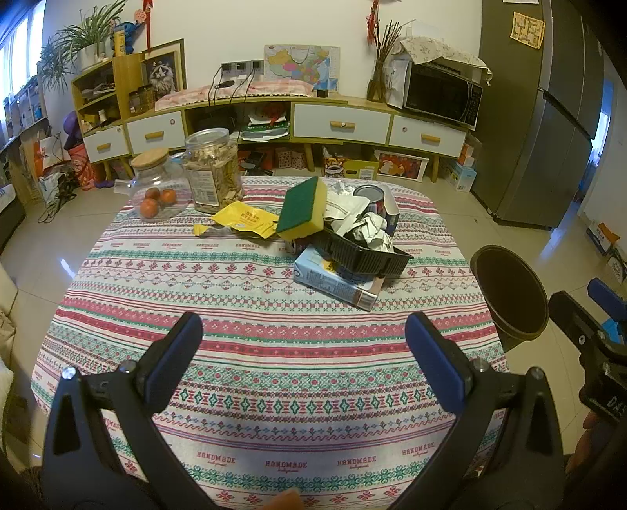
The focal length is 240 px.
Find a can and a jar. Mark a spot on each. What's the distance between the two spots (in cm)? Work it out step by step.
Can: at (371, 192), depth ≈ 37.5 cm
Jar: at (210, 160), depth ≈ 37.2 cm
Offset across the image ≈ 27.5 cm
Depth offset = 37.5 − 37.2 = 0.3 cm
Distance = √(offset across the image² + depth offset²) = √(27.5² + 0.3²) = 27.5 cm
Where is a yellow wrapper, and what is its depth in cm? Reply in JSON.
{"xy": [240, 216], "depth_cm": 40.9}
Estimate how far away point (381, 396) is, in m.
0.22
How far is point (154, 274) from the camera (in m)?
0.33
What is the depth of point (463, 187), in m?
1.22
